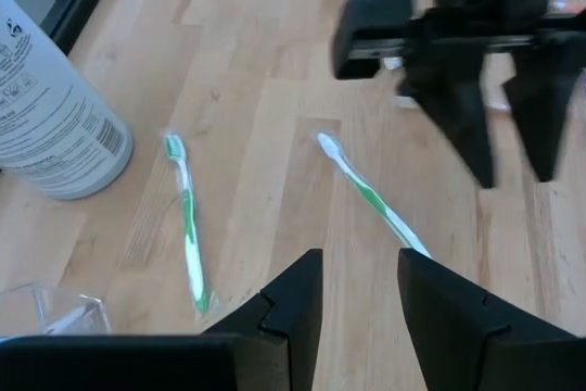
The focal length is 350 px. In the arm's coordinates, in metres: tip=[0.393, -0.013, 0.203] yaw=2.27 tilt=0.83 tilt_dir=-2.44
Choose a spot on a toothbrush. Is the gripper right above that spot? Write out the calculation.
Toothbrush: at (175, 150)
Spot straight below the gripper: (340, 335)
Gap right in the image ~ -0.163 m
Gap up in the image ~ 0.174 m
Image right, in the arm's axes = (cos(yaw), sin(yaw)) = (cos(2.27), sin(2.27)) = (-0.644, 0.765)
Image up, in the arm's axes = (-sin(yaw), cos(yaw)) = (-0.765, -0.644)
Move = gap right * image right + gap up * image up = -0.163 * (-0.644, 0.765) + 0.174 * (-0.765, -0.644) = (-0.028, -0.237) m
Goal = tip + move = (0.393, -0.013) + (-0.028, -0.237) = (0.365, -0.250) m
Length of the move = sqrt((-0.028)**2 + (-0.237)**2) = 0.239 m
Lined up (within 0.02 m)? 0.239 >= 0.02, so no
